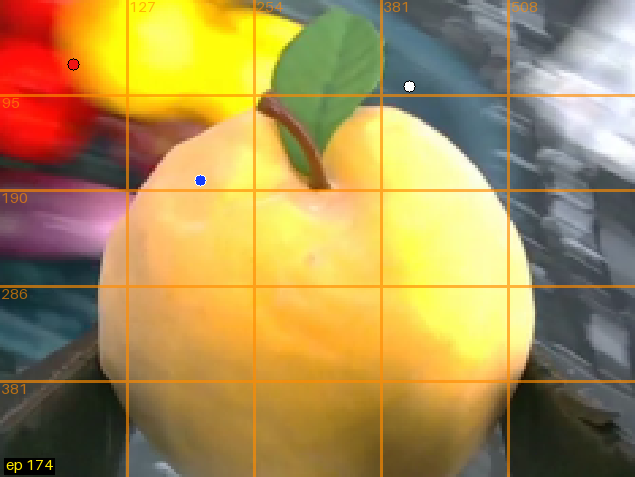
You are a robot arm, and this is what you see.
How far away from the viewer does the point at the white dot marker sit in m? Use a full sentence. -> As far as I can tell, the point at the white dot marker is 0.502 metres from the camera.
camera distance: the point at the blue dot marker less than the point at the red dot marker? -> yes
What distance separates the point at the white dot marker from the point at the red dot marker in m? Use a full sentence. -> The segment joining the point at the white dot marker and the point at the red dot marker has a length of 0.243 metres.
